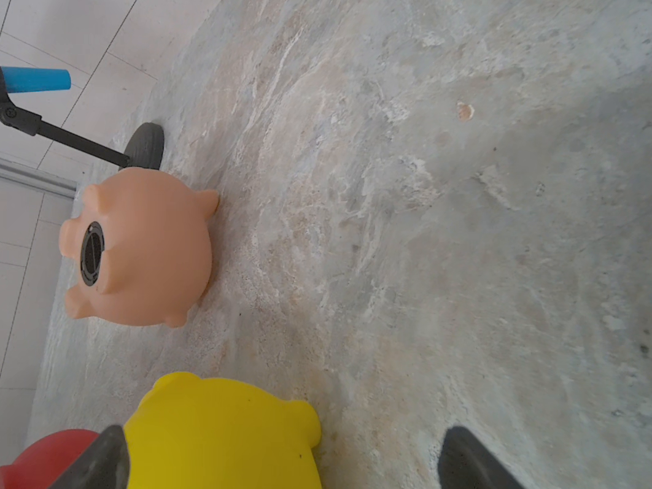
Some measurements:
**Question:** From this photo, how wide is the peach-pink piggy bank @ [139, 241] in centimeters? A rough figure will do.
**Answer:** 12 centimetres

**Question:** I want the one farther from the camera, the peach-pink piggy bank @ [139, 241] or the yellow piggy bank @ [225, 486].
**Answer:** the peach-pink piggy bank

